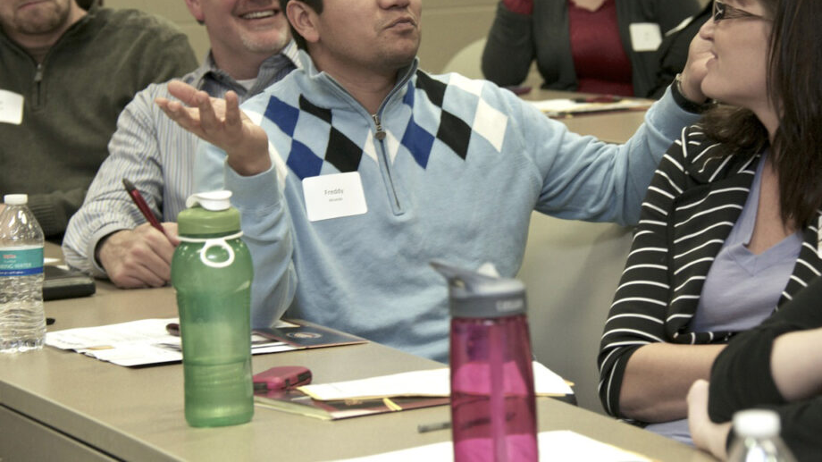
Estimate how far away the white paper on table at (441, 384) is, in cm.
363.9
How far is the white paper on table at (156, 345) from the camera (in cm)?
388.6
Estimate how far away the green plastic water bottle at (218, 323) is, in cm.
352.4
